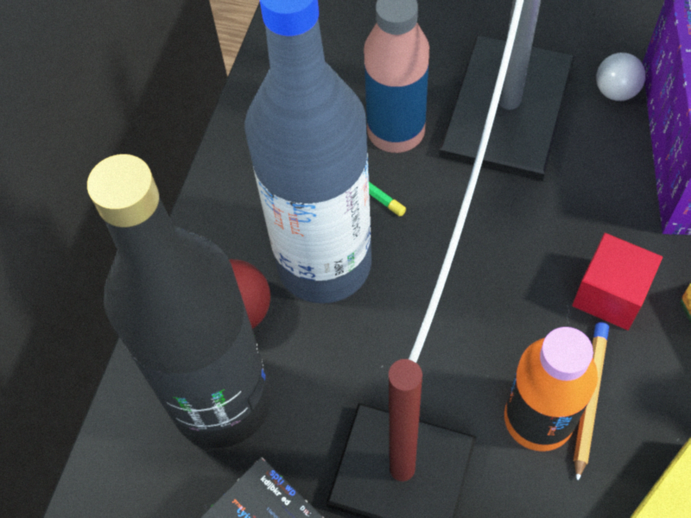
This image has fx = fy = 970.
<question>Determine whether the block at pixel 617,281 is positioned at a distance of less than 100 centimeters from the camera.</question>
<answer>yes</answer>
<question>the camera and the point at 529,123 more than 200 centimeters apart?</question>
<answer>no</answer>
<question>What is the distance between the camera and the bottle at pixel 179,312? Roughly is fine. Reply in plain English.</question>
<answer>The bottle at pixel 179,312 has a depth from the camera of 52 centimeters.</answer>
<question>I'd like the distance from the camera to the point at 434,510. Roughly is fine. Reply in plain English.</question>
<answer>The distance from the camera to the point at 434,510 is 66 centimeters.</answer>
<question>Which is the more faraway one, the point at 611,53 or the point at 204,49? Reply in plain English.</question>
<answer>Of the point at 611,53 and the point at 204,49, the more distant from the viewpoint is the point at 204,49.</answer>
